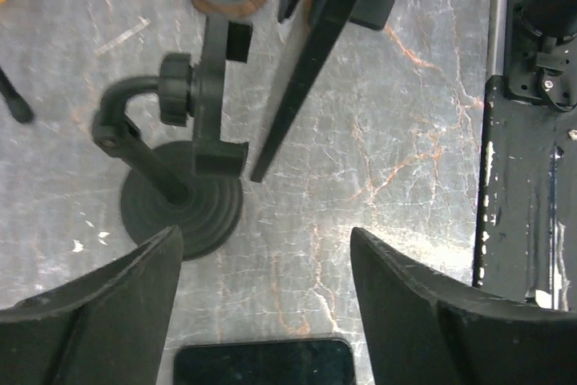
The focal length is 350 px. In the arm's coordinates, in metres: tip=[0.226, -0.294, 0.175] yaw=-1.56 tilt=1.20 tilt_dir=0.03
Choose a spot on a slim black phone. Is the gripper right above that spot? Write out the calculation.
Slim black phone: pixel (300, 361)
Where the gripper would land: (280, 273)
Gap right in the image: about 0.015 m
Gap up in the image: about -0.070 m
Image right, in the arm's axes = (cos(yaw), sin(yaw)) = (cos(-1.56), sin(-1.56)) = (0.011, -1.000)
Image up, in the arm's axes = (-sin(yaw), cos(yaw)) = (1.000, 0.011)
Move = gap right * image right + gap up * image up = 0.015 * (0.011, -1.000) + (-0.070) * (1.000, 0.011) = (-0.070, -0.016) m
New position = tip + move = (0.226, -0.294) + (-0.070, -0.016) = (0.156, -0.310) m
Length of the move = sqrt((-0.070)^2 + (-0.016)^2) = 0.072 m
Lined up (within 0.02 m)? 0.072 >= 0.02, so no
